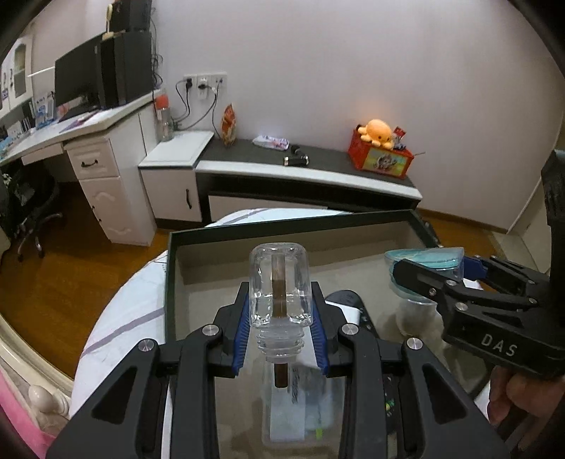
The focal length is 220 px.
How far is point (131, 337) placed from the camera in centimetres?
15.1

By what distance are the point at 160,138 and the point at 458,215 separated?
2487mm

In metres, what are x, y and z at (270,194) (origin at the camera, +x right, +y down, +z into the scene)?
(-0.033, -0.179, 1.009)

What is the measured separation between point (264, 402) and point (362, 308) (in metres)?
0.121

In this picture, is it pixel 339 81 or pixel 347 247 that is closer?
pixel 347 247

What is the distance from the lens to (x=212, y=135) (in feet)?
3.590

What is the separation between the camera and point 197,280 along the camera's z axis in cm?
20.4

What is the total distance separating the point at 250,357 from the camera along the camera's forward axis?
0.531 ft

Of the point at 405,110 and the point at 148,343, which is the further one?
the point at 405,110

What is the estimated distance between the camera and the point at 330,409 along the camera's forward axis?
0.371 feet

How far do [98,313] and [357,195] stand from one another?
141.7cm

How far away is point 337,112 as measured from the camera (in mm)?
1050

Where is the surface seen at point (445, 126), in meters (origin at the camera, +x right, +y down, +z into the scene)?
(1.130, -0.711, 1.004)

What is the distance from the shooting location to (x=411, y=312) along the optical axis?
0.168m

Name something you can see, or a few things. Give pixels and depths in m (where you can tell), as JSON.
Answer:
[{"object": "dark box", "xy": [170, 282], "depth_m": 0.150}, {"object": "clear glass bottle", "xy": [280, 288]}]

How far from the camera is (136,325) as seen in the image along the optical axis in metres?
0.161

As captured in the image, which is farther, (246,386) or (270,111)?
(270,111)

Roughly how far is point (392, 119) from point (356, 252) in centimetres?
121.6
